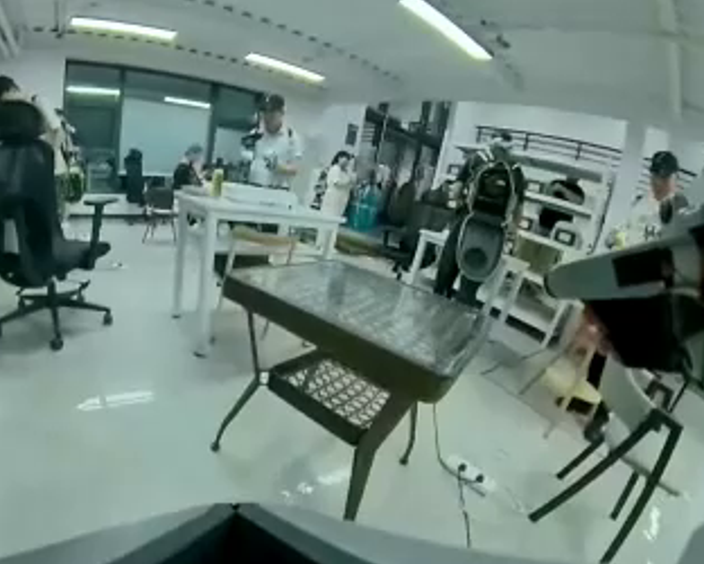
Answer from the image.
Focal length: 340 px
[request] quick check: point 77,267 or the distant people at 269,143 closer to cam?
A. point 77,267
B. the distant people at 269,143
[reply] A.
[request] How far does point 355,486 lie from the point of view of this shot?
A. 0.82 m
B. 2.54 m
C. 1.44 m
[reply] A.
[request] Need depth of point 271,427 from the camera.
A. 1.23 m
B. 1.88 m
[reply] A.
